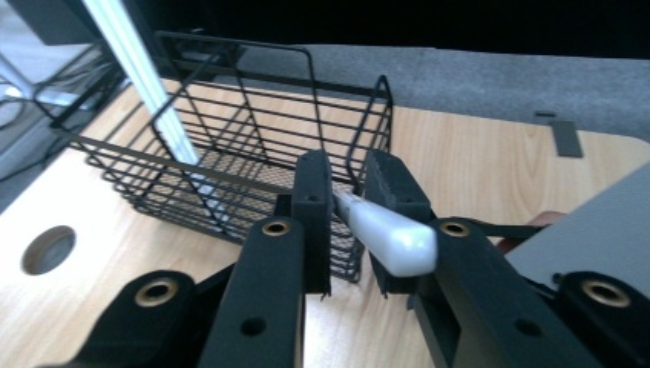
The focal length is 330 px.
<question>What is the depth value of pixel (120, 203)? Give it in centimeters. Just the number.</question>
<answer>33.2</answer>
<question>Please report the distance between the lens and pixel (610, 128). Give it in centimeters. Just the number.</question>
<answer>109.6</answer>
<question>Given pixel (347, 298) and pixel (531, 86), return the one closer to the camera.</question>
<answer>pixel (347, 298)</answer>
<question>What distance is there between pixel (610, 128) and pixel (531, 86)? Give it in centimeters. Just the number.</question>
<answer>29.1</answer>
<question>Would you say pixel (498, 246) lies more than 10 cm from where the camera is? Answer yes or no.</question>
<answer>Yes</answer>
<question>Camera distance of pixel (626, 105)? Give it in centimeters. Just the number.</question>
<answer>114.4</answer>
